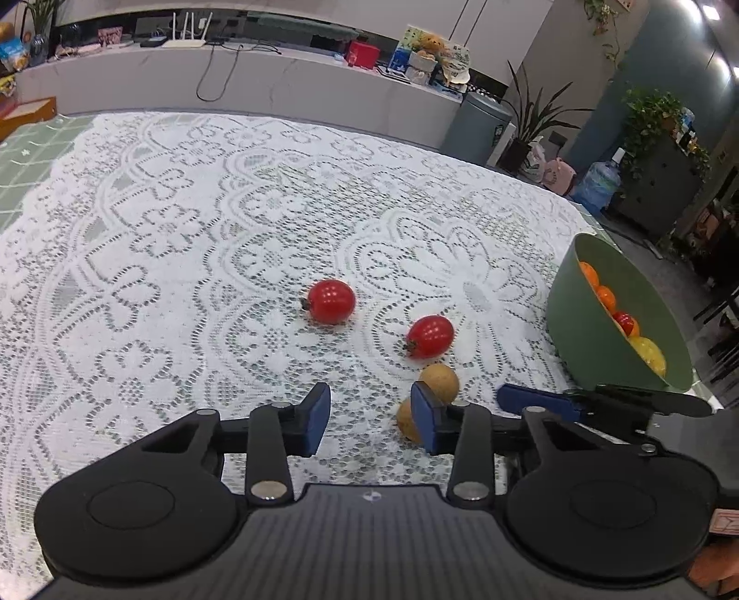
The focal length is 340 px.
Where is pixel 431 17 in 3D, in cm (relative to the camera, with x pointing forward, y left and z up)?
(131.9, -31.9, 154.1)

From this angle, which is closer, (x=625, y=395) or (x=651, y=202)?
(x=625, y=395)

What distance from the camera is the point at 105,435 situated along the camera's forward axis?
13.6 centimetres

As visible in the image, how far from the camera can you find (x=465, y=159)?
1.577 m

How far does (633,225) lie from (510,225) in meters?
3.109

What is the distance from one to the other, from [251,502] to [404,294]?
23.3 centimetres

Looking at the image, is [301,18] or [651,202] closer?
[301,18]

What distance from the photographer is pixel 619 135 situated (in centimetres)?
195.9

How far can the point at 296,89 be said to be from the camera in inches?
52.51

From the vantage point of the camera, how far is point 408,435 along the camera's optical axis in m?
0.194

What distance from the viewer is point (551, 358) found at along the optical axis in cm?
29.3

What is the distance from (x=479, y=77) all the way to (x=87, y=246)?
215.6 cm

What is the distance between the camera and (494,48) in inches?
58.47

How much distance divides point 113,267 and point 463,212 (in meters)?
0.385

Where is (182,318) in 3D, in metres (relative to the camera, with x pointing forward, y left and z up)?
(0.199, 0.121, -0.007)

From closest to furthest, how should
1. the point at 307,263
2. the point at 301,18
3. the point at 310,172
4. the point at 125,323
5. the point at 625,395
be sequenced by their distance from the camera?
the point at 625,395, the point at 125,323, the point at 307,263, the point at 310,172, the point at 301,18

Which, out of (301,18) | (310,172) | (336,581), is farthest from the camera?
(301,18)

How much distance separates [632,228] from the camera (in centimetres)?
251.6

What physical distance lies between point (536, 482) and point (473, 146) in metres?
1.745

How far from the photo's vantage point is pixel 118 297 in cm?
18.9

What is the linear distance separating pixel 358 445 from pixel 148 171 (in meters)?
0.323

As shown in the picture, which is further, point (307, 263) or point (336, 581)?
point (307, 263)

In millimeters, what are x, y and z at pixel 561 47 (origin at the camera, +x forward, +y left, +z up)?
(1450, -1203, 1648)
